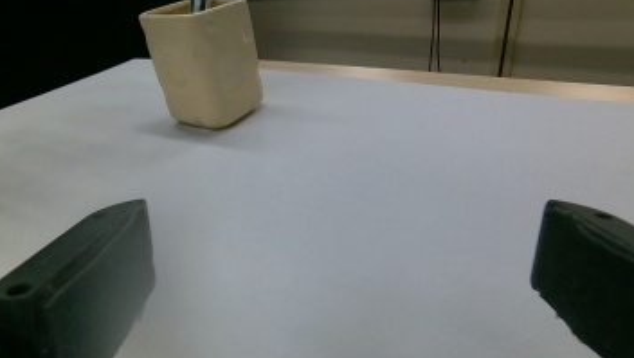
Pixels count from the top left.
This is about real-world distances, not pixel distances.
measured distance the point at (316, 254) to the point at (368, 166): 10 centimetres.
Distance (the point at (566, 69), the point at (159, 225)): 148 centimetres.
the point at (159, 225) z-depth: 26 centimetres.
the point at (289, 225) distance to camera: 25 centimetres.
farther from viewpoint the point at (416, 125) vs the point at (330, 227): The point at (416, 125).
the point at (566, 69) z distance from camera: 133 centimetres.
